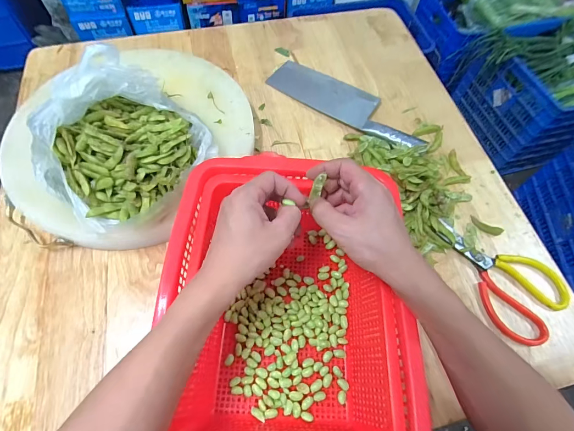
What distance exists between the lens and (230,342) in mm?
387

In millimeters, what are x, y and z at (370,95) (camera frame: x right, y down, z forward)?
(155, -222, 588)

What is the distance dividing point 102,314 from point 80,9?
4.919ft

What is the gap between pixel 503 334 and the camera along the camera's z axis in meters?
0.413

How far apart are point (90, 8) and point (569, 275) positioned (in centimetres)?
208.5

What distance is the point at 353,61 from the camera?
645mm

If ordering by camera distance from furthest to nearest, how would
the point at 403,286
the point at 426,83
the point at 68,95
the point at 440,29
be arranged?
the point at 440,29, the point at 426,83, the point at 68,95, the point at 403,286

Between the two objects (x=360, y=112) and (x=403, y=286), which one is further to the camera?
(x=360, y=112)

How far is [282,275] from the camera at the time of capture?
425mm

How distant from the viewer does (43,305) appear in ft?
1.336

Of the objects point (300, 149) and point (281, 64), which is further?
point (281, 64)

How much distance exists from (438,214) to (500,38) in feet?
4.137

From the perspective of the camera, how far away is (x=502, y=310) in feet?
1.396

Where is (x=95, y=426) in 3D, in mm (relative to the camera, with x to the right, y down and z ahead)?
(-133, 146, 220)

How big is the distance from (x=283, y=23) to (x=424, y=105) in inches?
13.98

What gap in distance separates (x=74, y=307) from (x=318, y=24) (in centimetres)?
70.0

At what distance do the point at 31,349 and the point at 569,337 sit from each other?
2.232 feet

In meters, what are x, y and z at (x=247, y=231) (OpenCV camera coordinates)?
(-0.037, 0.015, 0.296)

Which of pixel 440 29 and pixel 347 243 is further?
pixel 440 29

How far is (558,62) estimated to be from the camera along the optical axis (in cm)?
132.8

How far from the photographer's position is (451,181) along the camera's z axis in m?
0.510

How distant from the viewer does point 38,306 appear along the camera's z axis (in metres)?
0.407

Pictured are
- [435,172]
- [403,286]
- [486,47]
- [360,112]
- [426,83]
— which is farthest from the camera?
[486,47]
